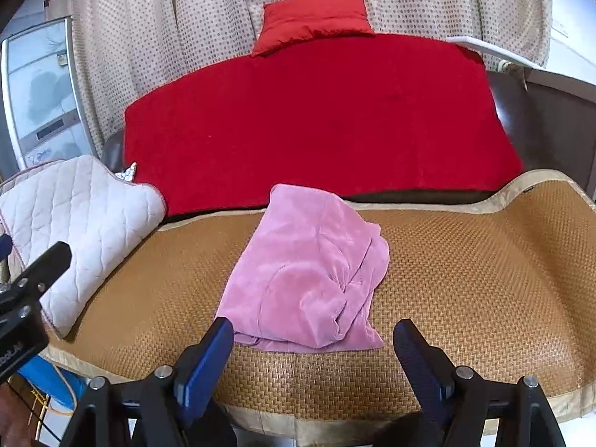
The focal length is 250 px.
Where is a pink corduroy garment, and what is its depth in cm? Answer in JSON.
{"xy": [299, 290], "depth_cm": 31.7}
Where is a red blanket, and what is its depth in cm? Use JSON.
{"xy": [342, 116], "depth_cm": 73.5}
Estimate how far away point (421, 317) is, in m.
0.363
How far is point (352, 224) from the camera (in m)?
0.429
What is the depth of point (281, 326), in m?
0.295
